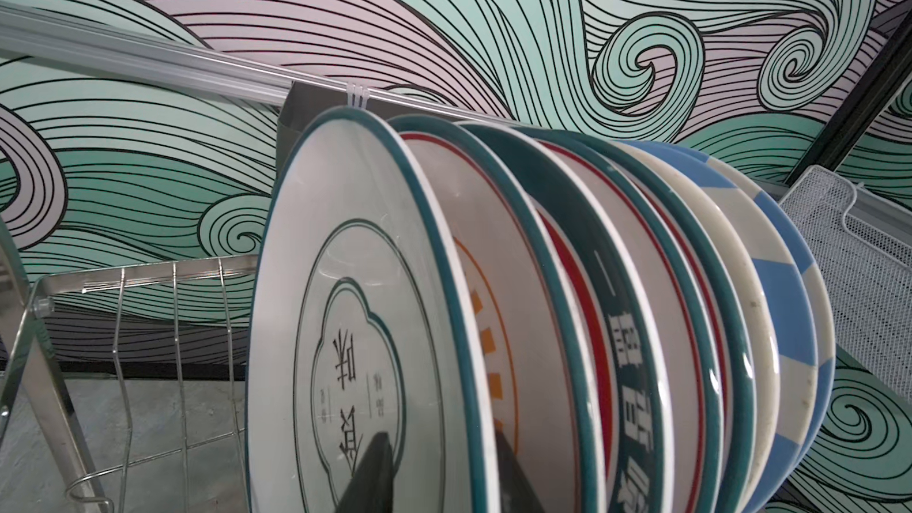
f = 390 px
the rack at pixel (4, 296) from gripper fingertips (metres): 0.20
